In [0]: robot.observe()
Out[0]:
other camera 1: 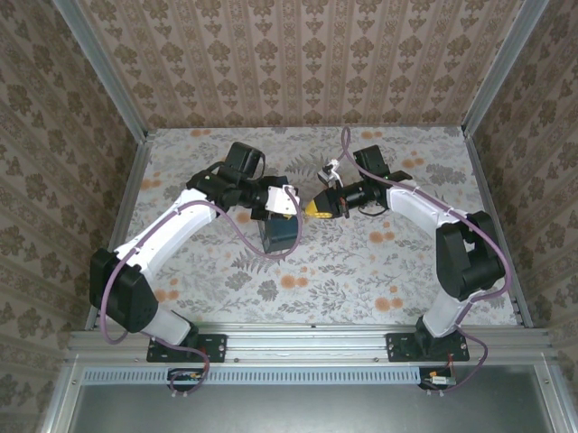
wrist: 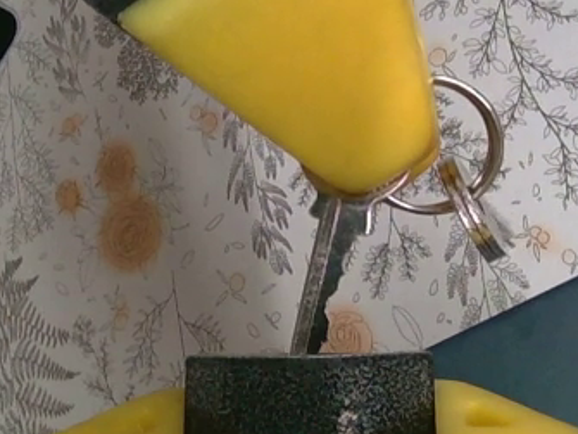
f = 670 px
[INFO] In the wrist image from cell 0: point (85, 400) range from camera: 0.380 meters
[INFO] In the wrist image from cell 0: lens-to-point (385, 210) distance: 0.315 meters
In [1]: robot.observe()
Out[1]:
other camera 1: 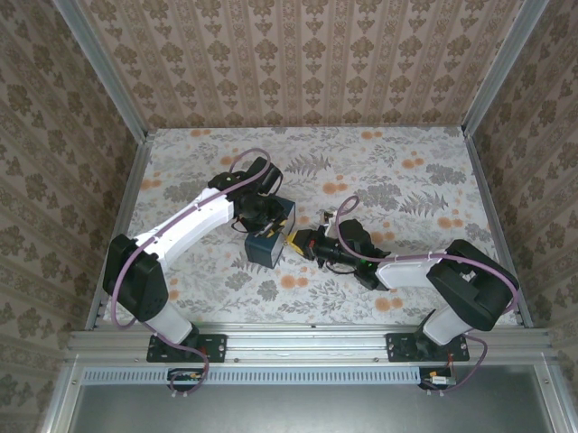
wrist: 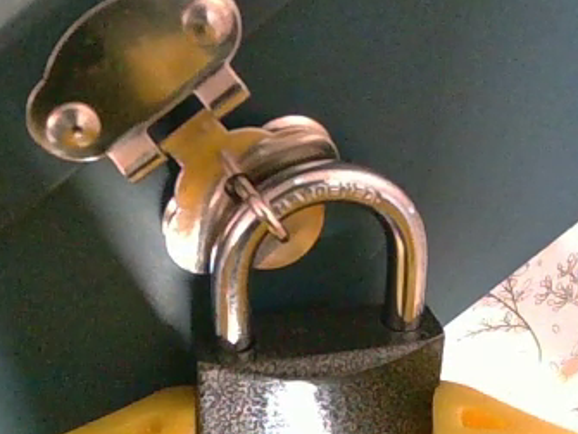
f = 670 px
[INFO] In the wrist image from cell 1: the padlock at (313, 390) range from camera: 0.084 meters
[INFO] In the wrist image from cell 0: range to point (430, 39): 0.316 meters
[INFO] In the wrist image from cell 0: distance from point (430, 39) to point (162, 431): 0.272 meters
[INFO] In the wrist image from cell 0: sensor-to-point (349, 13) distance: 0.076 meters
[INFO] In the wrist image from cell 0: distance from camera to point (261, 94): 0.080 meters
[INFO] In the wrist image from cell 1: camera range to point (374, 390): 0.086 meters
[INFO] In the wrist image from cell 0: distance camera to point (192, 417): 0.084 meters
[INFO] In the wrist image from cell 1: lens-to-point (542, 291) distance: 0.311 meters
